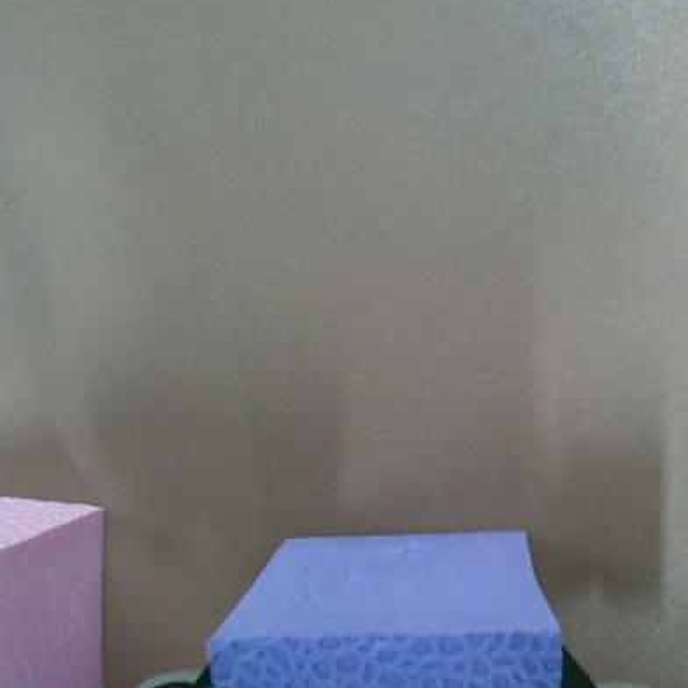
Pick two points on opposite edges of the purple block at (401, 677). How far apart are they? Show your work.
True span ≈ 6.0 cm
Edges: (215, 683), (561, 673)
Apparent span = √((561 - 215)² + (683 - 673)²) = 346 px
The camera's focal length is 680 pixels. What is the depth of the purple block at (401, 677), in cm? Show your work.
Distance = focal length × true span / apparent span = 680 × 6.0 / 346 = 11.8 cm
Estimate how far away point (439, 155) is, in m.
0.16
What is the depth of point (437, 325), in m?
0.17
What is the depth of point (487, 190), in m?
0.16
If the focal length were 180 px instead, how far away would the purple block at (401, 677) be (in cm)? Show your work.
Distance = focal length × true span / apparent span = 180 × 6.0 / 346 = 3.1 cm
